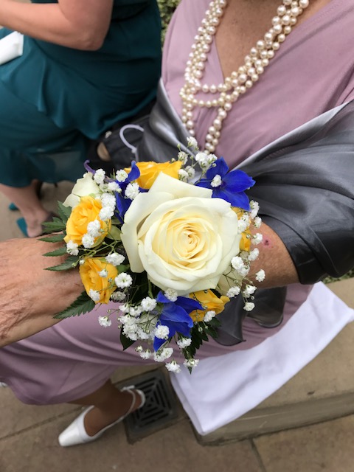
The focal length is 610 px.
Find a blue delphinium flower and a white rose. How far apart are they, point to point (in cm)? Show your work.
Blue delphinium flower: pixel (175, 316), depth: about 43.7 cm
White rose: pixel (180, 236), depth: about 42.3 cm
Gap across the image: about 5.7 cm
Depth gap = 43.7 - 42.3 = 1.4 cm
Straight-line distance = sqrt(gap across the image^2 + depth gap^2) = sqrt(5.7^2 + 1.4^2) = 5.9 cm
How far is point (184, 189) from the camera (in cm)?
43.5
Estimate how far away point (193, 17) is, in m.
0.644
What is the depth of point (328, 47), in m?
0.543
